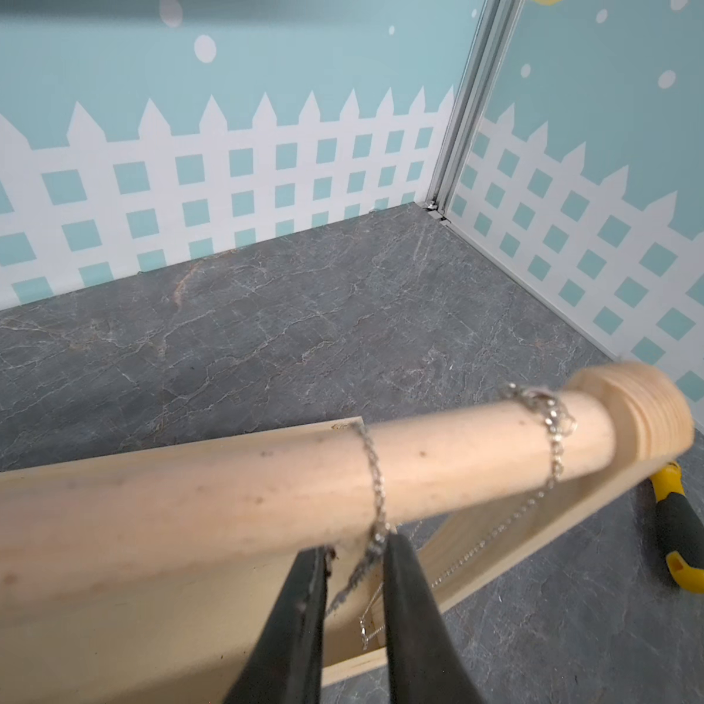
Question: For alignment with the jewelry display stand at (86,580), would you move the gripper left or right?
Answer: left

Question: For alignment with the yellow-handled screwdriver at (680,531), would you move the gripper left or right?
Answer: right

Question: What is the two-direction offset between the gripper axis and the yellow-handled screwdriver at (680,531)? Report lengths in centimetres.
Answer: 27.2 cm to the right / 18.7 cm down

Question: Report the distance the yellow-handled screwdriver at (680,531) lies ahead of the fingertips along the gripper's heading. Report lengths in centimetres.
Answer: 15.8 cm

